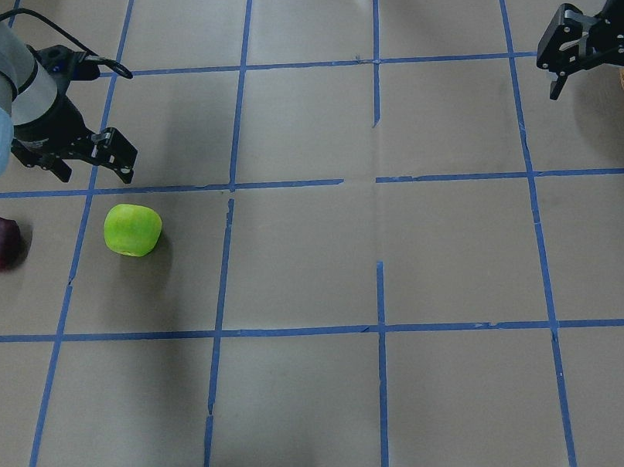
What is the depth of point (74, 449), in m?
0.742
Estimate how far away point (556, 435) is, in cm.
71.5
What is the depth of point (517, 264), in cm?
81.4
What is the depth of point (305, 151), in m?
0.912
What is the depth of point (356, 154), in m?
0.909
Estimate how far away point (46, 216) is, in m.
0.895
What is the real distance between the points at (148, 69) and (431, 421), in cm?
77.7
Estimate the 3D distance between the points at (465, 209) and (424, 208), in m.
0.066
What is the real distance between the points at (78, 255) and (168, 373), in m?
0.253
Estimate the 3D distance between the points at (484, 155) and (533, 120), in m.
0.107
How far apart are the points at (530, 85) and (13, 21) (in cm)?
101.3
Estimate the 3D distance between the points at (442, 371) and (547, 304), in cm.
18.3
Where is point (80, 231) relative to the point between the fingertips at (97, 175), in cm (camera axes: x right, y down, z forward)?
-8.3, 8.8, 10.9
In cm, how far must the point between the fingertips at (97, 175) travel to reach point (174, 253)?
16.9
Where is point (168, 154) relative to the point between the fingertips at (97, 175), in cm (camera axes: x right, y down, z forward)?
3.7, -4.0, 16.9
